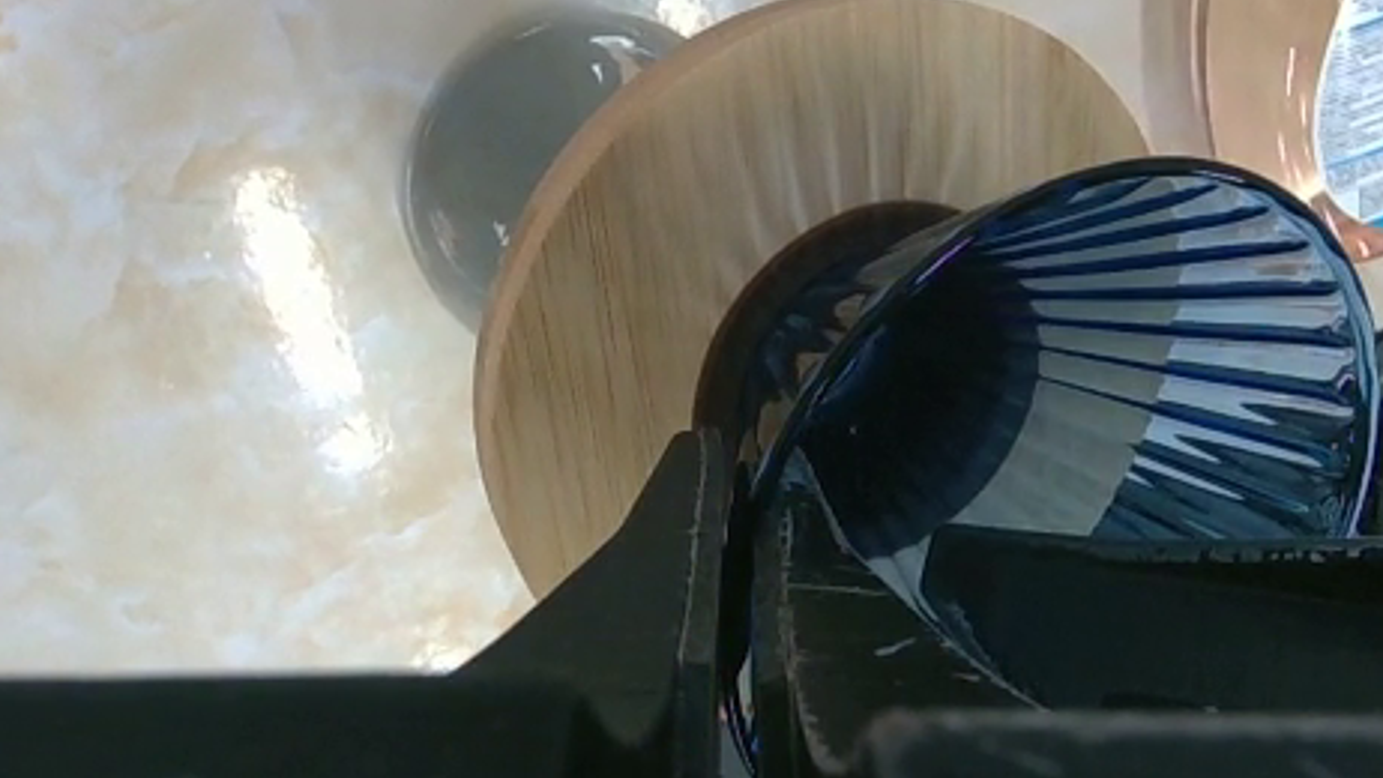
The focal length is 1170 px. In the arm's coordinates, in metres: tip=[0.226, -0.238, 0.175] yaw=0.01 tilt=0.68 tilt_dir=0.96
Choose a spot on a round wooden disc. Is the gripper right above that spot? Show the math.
Round wooden disc: pixel (818, 106)
Where the gripper would land: (678, 415)
Gap right in the image ≈ 0.022 m
Gap up in the image ≈ 0.042 m
Image right, in the arm's axes = (cos(yaw), sin(yaw)) = (cos(0.01), sin(0.01)) = (1.000, 0.010)
Image up, in the arm's axes = (-sin(yaw), cos(yaw)) = (-0.010, 1.000)
Move = gap right × image right + gap up × image up = 0.022 × (1.000, 0.010) + 0.042 × (-0.010, 1.000) = (0.022, 0.042) m
Target = tip + move = (0.226, -0.238) + (0.022, 0.042) = (0.248, -0.196) m
Length of the move = √(0.022² + 0.042²) = 0.047 m
Lined up (within 0.02 m)? 0.047 ≥ 0.02, so no
